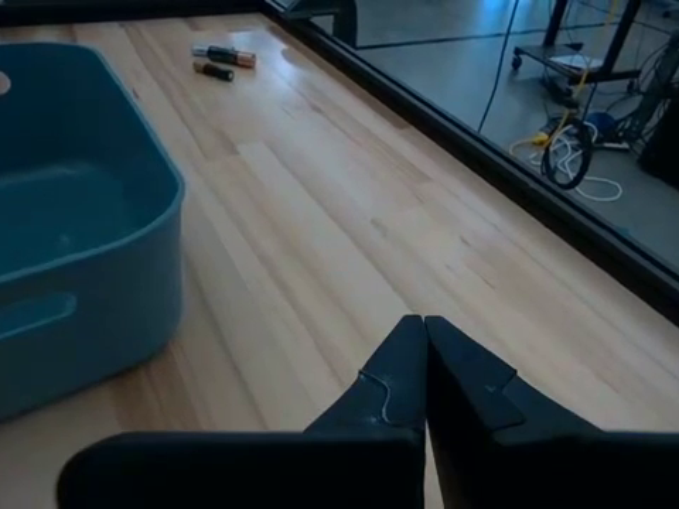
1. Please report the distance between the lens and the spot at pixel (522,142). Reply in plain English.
From the lens, the spot at pixel (522,142) is about 2.18 m away.
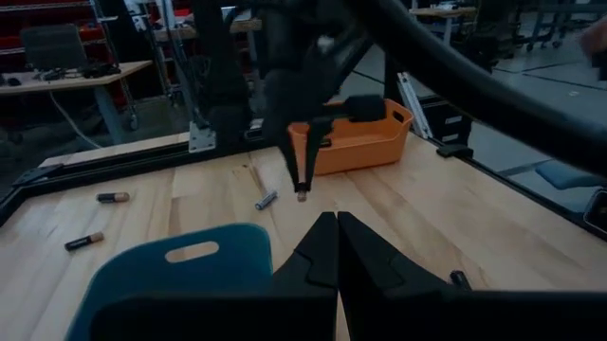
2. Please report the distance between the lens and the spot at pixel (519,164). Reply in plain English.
From the lens, the spot at pixel (519,164) is about 2.09 m away.
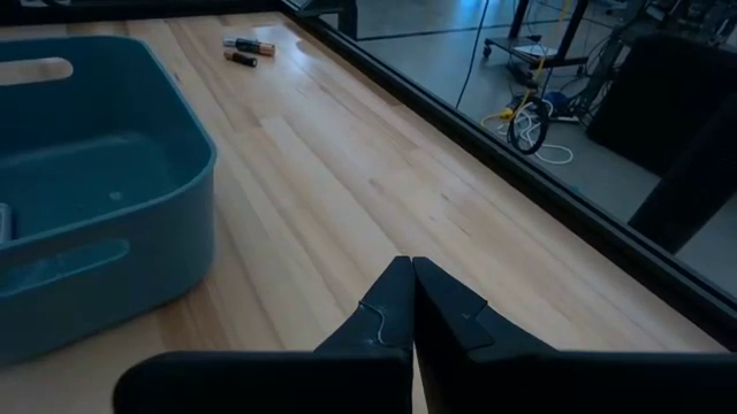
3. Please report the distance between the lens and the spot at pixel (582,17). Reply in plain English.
From the lens, the spot at pixel (582,17) is about 2.70 m away.
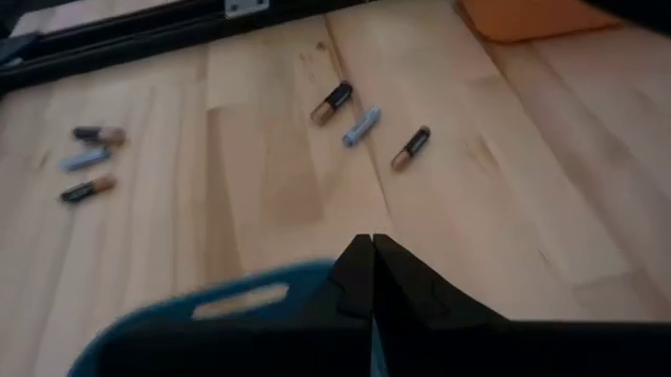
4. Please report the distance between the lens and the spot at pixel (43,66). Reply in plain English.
From the lens, the spot at pixel (43,66) is about 0.39 m away.
